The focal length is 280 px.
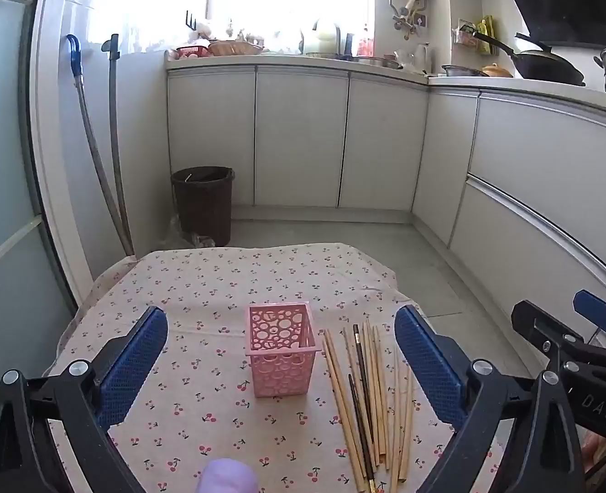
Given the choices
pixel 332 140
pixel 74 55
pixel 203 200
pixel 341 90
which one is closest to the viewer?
pixel 74 55

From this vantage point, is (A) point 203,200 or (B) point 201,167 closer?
(A) point 203,200

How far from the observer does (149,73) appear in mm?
801

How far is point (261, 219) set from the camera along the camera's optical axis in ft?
4.437

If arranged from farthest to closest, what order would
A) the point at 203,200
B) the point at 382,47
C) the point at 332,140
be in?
1. the point at 382,47
2. the point at 332,140
3. the point at 203,200

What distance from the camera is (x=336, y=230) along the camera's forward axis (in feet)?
4.354

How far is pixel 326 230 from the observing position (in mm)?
1321

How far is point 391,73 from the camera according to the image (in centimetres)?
103.5

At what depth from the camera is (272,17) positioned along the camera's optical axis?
1343 millimetres

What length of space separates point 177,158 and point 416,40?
5.371 feet

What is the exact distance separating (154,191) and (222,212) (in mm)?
300

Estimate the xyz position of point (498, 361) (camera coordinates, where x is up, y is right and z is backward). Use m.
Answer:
(-0.352, 0.592, -0.646)

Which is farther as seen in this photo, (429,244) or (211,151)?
(429,244)

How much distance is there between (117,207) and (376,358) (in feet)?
2.647

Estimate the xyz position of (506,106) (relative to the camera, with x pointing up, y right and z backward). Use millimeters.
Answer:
(425, 659, -635)

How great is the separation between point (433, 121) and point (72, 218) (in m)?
1.355

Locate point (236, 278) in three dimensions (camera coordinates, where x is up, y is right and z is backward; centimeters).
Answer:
(-6.0, -12.6, -52.0)

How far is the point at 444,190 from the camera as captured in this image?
1.074m

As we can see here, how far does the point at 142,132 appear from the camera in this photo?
84.5 cm

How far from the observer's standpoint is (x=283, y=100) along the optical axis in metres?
1.074

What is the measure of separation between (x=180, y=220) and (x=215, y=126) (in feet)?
1.429

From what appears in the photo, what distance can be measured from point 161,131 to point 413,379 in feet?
3.955

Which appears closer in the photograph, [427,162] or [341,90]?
[341,90]
